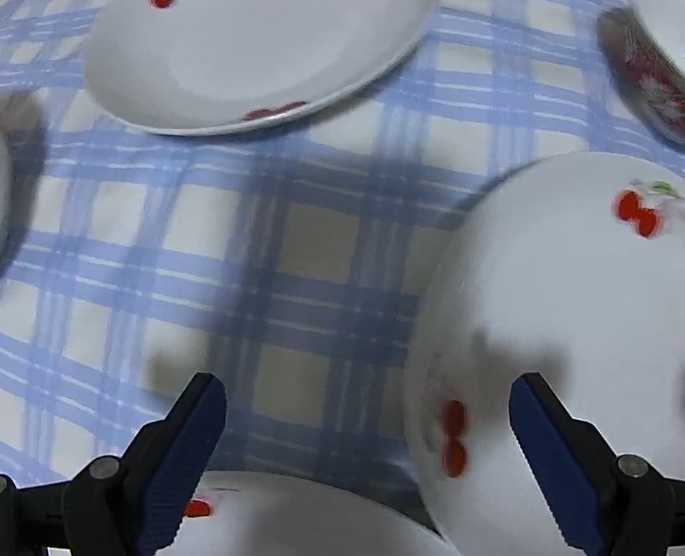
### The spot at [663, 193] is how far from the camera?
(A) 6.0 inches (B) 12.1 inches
(A)

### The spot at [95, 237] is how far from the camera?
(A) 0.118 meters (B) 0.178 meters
(B)

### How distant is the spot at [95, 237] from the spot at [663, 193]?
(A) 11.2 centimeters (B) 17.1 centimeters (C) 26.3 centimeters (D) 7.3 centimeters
(C)

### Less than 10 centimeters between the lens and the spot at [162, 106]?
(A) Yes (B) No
(B)

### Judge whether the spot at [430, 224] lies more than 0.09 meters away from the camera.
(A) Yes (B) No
(A)

